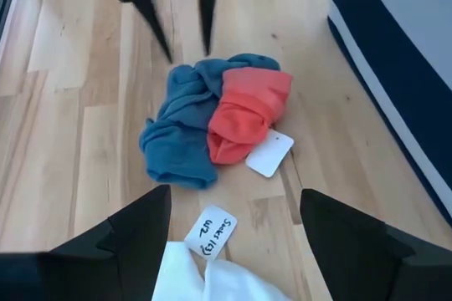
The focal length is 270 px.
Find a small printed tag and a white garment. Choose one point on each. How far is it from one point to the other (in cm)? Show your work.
Small printed tag: at (212, 230), depth ≈ 26.9 cm
White garment: at (232, 284), depth ≈ 22.2 cm
Difference in the image plane ≈ 3.6 cm
Depth difference = 26.9 − 22.2 = 4.7 cm
Total distance = √(difference in the image plane² + depth difference²) = √(3.6² + 4.7²) = 5.9 cm
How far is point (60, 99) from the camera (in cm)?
35.4
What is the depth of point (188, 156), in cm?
26.6
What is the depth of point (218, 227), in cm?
27.0
